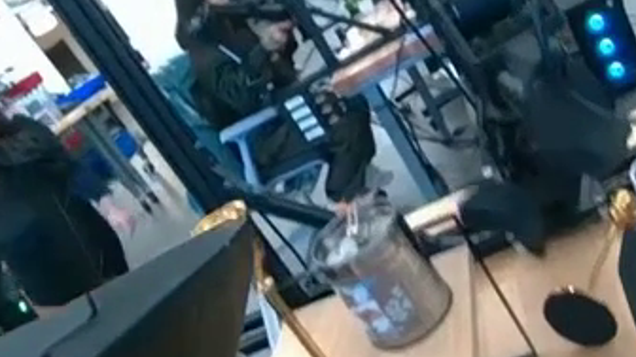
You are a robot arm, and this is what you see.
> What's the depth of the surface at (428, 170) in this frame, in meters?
2.16
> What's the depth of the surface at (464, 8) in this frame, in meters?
0.49
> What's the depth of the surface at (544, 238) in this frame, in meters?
0.71
